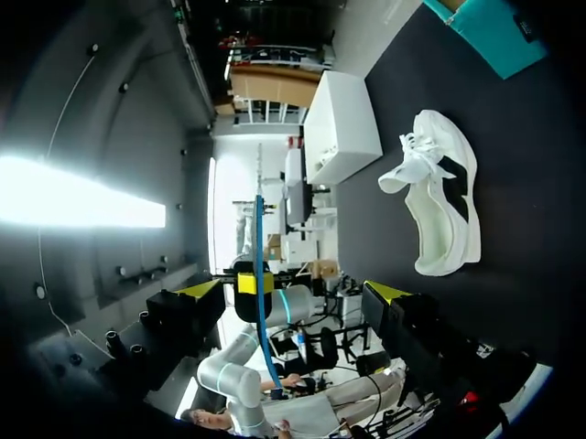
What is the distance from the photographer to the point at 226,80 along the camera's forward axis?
389.1cm

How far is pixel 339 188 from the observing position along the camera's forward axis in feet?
2.754

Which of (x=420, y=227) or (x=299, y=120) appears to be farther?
(x=299, y=120)

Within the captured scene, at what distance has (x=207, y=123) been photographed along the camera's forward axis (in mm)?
4444

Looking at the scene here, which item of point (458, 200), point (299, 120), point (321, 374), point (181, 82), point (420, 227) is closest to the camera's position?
point (458, 200)

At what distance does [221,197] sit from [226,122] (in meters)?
2.150

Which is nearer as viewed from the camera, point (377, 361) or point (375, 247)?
point (375, 247)

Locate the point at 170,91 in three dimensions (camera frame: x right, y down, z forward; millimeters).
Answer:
(-2494, -2519, 2707)

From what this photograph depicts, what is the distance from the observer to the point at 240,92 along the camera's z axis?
10.177ft

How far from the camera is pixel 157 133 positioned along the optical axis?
9.385 ft

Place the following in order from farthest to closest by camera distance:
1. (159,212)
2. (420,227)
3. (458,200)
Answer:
(159,212) → (420,227) → (458,200)

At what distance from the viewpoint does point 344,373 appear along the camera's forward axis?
232.7 centimetres

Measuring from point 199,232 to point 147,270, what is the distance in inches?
74.45

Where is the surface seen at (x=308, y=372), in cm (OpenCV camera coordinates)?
(16.0, 184.7, 172.4)

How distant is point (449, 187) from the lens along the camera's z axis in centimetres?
21.6

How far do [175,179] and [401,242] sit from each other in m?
4.752

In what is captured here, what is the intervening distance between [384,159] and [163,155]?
4199mm

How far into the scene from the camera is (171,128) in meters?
3.355

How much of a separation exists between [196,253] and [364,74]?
16.419ft

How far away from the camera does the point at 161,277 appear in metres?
2.781

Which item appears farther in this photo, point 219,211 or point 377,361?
point 219,211

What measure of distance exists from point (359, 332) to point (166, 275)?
3.343 m

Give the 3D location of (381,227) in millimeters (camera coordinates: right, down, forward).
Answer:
(251, 33, 522)
